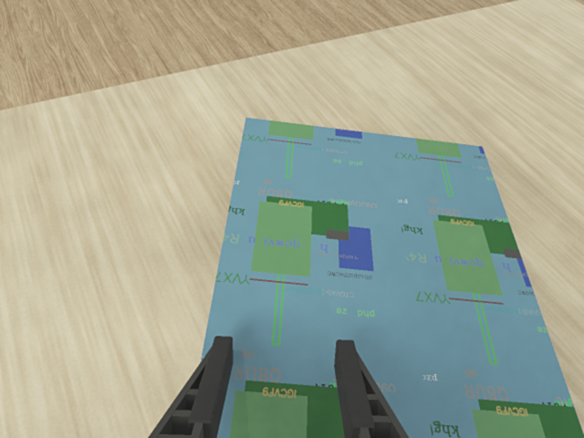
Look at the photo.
Depth estimate for the book @ (381, 284), please. Answer in centimeters.
17.0 centimetres
Depth to the surface at (340, 329), please. Answer in centimeters.
15.6 centimetres
Give me the depth of the surface at (420, 15). Answer in centimeters.
183.4 centimetres
Depth to the surface at (238, 325), please. Answer in centimeters.
15.2 centimetres
What depth would a depth sensor at the camera report for the surface at (478, 189) (centimeters)?
21.2 centimetres
Give the depth of the surface at (397, 331) relative to the camera. Answer in centimeters.
15.8 centimetres
Give me the depth of the surface at (194, 345). Answer in centimeters.
15.6 centimetres
